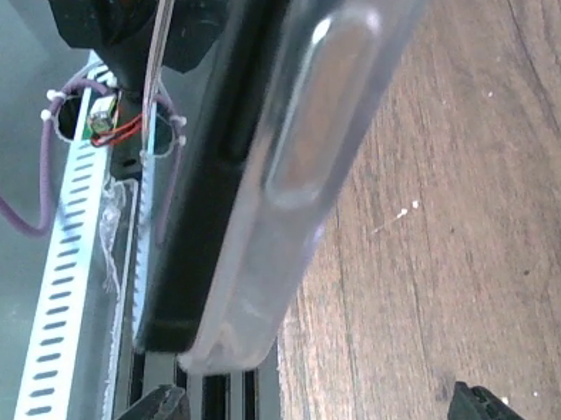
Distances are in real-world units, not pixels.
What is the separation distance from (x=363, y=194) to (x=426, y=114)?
70 mm

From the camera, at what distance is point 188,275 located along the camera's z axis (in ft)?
0.207

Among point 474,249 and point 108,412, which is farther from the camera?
point 108,412

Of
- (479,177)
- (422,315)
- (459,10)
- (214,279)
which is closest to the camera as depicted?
(214,279)

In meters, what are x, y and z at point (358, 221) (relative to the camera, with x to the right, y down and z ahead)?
(0.048, 0.007, 0.338)

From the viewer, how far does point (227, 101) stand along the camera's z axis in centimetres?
5.0

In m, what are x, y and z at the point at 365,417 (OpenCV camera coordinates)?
(0.043, 0.105, 0.277)

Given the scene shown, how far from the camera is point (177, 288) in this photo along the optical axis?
64 millimetres

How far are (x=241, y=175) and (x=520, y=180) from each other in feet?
0.974

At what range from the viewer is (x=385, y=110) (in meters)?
0.375

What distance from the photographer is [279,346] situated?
0.314m

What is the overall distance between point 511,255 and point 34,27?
1.731 ft

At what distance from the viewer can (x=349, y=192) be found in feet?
1.152

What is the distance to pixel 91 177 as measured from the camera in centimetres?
43.8

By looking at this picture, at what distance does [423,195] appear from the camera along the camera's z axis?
0.332m

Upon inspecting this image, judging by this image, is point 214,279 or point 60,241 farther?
point 60,241

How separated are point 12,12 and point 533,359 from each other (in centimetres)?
62.5

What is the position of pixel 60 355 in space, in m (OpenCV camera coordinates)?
(-0.141, 0.093, 0.361)

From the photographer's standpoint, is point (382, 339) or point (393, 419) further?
point (382, 339)

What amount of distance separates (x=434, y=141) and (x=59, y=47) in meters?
0.393

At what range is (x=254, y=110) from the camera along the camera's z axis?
0.051 meters

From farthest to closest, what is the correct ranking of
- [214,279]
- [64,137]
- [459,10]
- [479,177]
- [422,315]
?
[64,137] > [459,10] > [479,177] > [422,315] > [214,279]

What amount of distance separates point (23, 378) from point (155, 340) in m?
0.338
